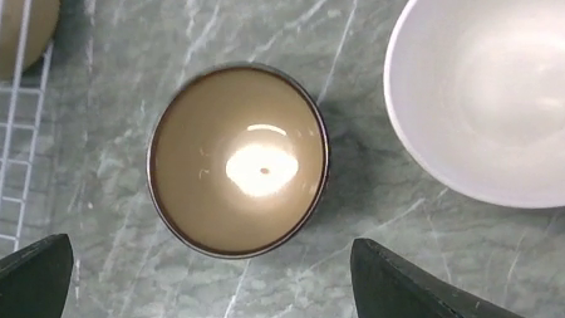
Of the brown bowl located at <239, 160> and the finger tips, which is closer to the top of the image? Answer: The brown bowl located at <239, 160>
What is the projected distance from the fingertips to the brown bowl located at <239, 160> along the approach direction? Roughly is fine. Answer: 0.15 meters
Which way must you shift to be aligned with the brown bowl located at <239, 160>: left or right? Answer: Right
